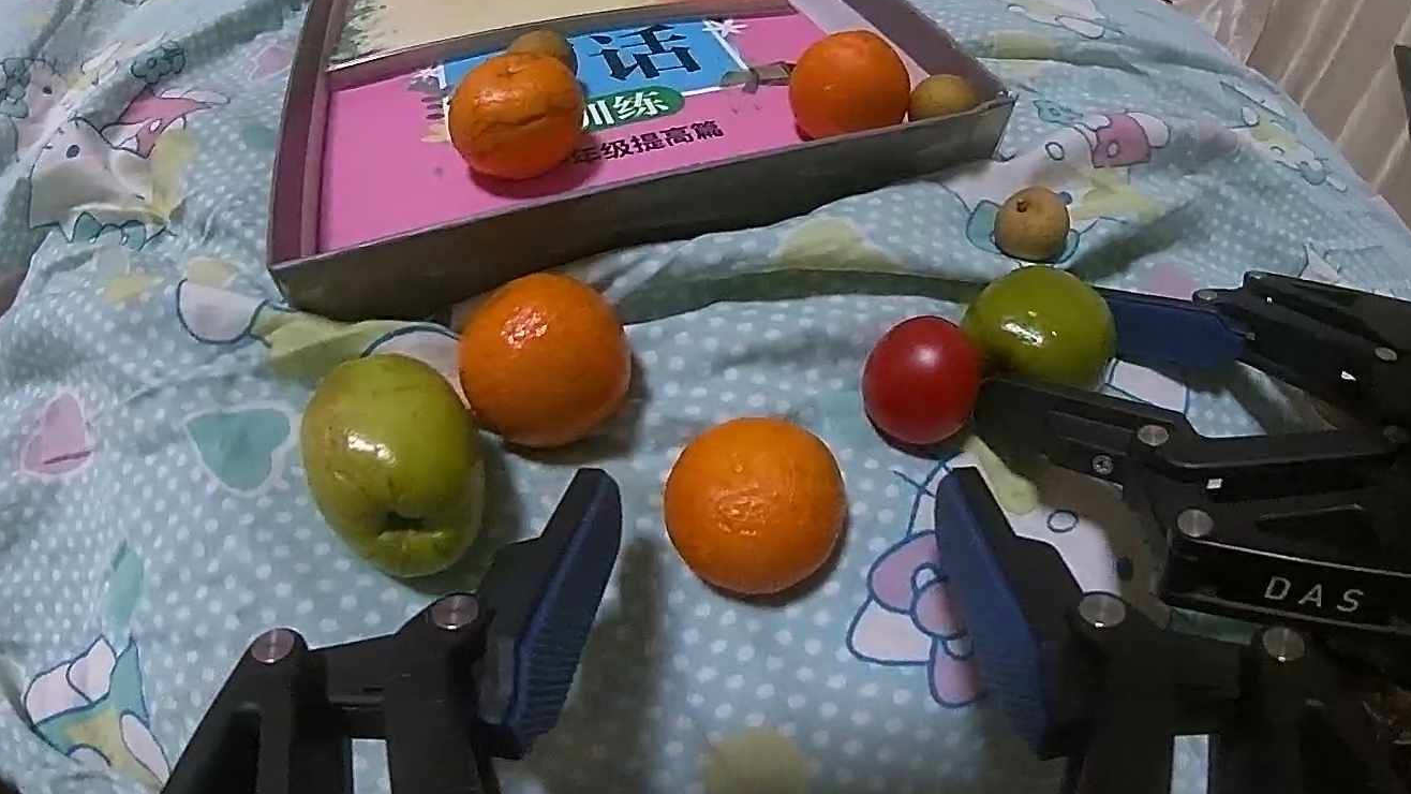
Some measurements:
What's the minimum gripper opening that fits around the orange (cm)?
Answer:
3.7 centimetres.
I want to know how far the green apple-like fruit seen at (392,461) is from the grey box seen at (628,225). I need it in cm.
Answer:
8.1 centimetres.
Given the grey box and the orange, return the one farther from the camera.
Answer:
The grey box.
